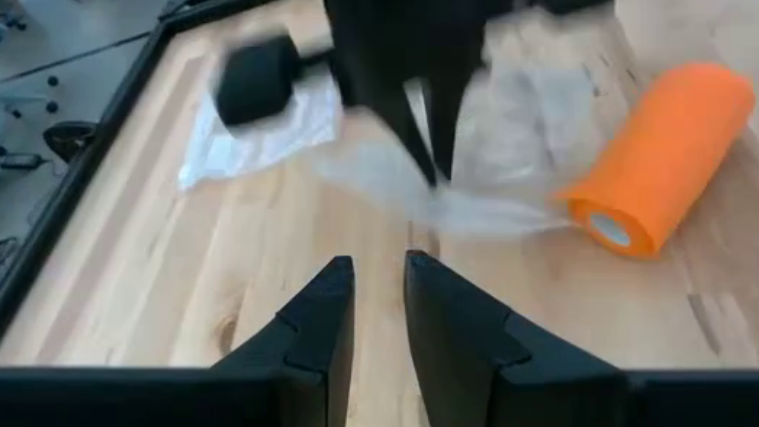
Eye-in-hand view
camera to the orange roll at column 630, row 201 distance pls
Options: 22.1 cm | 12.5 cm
22.1 cm
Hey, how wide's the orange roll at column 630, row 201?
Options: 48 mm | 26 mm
48 mm
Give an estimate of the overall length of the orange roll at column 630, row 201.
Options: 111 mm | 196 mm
111 mm
